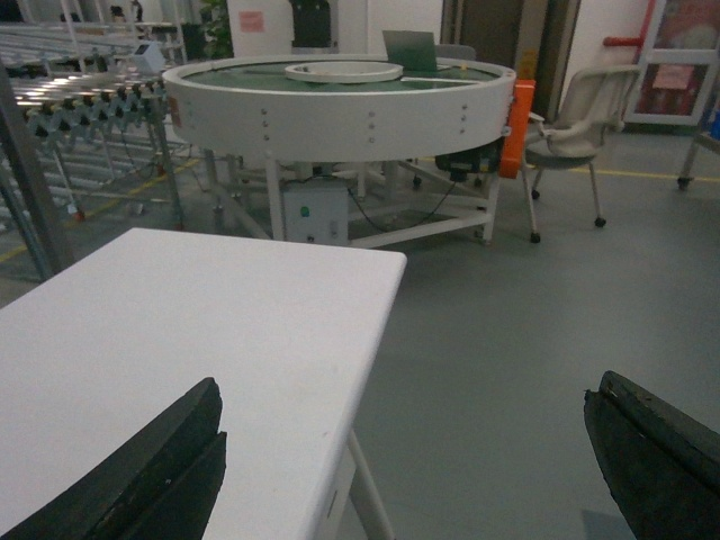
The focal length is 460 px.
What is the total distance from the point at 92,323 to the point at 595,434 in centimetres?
60.1

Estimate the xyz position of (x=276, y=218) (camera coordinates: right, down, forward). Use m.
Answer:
(-0.374, -0.252, 1.805)

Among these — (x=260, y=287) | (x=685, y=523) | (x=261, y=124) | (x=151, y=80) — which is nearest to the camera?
(x=685, y=523)

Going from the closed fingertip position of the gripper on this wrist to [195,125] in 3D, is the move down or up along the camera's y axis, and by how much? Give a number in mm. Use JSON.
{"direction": "up", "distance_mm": 640}

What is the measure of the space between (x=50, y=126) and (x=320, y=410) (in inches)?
73.22

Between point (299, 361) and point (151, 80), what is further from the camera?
point (151, 80)

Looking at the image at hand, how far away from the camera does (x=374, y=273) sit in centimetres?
65.3

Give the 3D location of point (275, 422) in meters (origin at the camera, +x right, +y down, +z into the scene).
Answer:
(-0.087, 0.129, 0.417)

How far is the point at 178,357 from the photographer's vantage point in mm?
500

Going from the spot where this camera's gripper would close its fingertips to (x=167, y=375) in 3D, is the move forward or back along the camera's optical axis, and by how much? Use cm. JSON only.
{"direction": "forward", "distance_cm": 37.4}

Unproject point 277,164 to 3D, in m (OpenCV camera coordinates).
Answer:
(-0.347, -0.439, 1.694)

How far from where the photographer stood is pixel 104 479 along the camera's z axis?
6.9 centimetres

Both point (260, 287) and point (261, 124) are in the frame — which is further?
point (261, 124)

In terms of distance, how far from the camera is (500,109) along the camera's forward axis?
191.6cm

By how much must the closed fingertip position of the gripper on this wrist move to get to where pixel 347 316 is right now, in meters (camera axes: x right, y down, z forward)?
(-0.038, 0.020, 0.464)

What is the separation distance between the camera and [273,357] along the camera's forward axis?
0.498 metres

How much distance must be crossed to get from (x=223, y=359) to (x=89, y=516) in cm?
45.3

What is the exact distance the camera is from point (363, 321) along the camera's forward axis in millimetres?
554

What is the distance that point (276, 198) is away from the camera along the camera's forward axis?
69.10 inches

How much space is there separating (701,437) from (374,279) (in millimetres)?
567

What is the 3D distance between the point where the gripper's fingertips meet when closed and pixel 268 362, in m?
0.413

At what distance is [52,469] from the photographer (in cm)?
37.6

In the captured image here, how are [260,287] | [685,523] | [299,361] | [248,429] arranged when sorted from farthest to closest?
[260,287] > [299,361] > [248,429] > [685,523]

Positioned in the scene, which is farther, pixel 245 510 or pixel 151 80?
pixel 151 80

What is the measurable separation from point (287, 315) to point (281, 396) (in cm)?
14.1

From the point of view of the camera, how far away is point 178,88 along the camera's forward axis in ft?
5.793

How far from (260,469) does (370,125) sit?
1429mm
